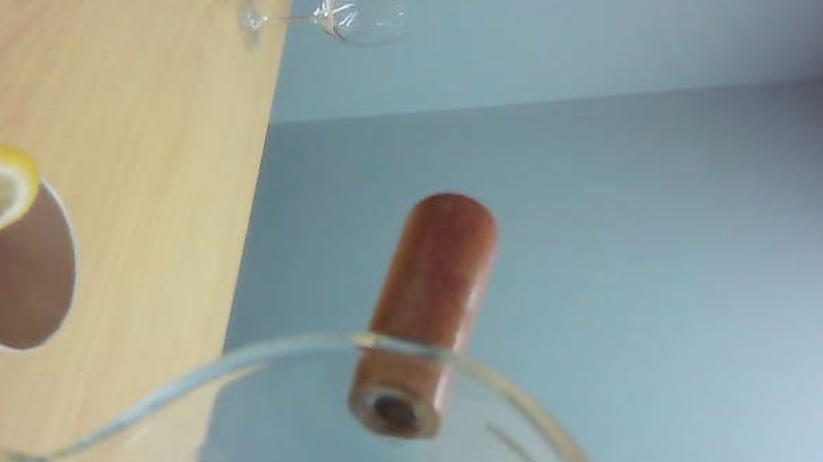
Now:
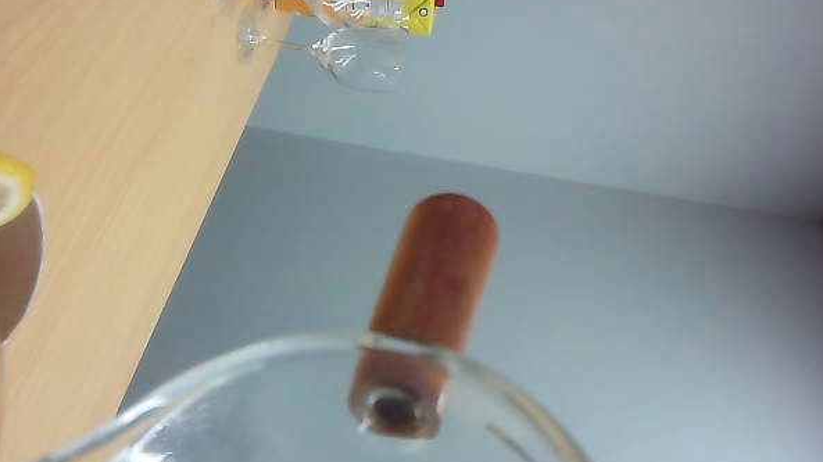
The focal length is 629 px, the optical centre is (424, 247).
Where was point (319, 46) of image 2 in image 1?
[320, 12]
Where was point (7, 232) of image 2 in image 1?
[36, 230]
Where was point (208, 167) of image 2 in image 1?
[243, 156]
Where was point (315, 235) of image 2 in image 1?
[373, 210]
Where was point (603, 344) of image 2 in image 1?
[685, 252]
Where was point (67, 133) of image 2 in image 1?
[91, 144]
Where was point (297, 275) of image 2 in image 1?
[365, 252]
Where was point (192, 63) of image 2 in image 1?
[199, 57]
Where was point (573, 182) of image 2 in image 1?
[620, 95]
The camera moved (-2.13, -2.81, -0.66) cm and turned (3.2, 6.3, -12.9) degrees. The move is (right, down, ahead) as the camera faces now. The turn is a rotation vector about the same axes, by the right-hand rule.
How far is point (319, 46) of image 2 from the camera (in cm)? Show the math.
Match in image 1: (320, 12)
Lens distortion: small
Corrected for the turn = (320, 12) rotated by (-3.2, -6.3, 12.9) degrees = (303, 22)
Disparity in y = 22 − 46 = -24 px
Pixels from centre = 22 − 247 = -225 px
Depth = (focal length × move down − pixels from centre × move ahead) / disparity = (629 × (-2.81) − (-225) × (-0.66)) / (-24) = (-1767.49 − 148.5) / (-24) = -1915.99 / (-24) = 79.8 cm
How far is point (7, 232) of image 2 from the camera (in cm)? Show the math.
Match in image 1: (36, 230)
Lens distortion: small
Corrected for the turn = (36, 230) rotated by (-3.2, -6.3, 12.9) degrees = (-53, 164)
Disparity in y = 164 − 232 = -68 px
Pixels from centre = 164 − 247 = -83 px
Depth = (focal length × move down − pixels from centre × move ahead) / disparity = (629 × (-2.81) − (-83) × (-0.66)) / (-68) = (-1767.49 − 54.78) / (-68) = -1822.27 / (-68) = 26.8 cm
